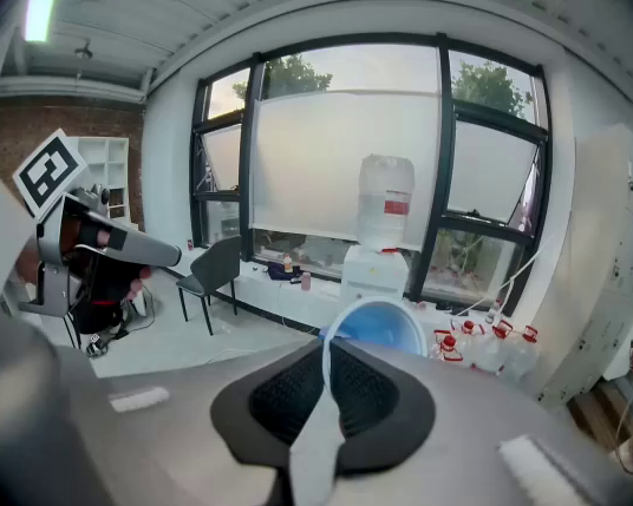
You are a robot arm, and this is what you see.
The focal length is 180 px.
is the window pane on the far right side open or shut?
Tilted open

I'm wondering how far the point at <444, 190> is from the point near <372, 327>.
4.3 feet

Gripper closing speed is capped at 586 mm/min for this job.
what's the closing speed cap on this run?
The gripper closing speed is capped at 586 mm/min.

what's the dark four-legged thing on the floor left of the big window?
A chair

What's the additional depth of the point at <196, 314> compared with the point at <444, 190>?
1.5 feet

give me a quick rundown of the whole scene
Wide fisheye view of a bright room with large dark-framed windows and frosted lower panes. A water dispenser stands by the window with a chair to its left and several red-capped jugs to its right. The gripper's black fingers are in the foreground, and another handheld device with a square black-and-white marker is at the left.

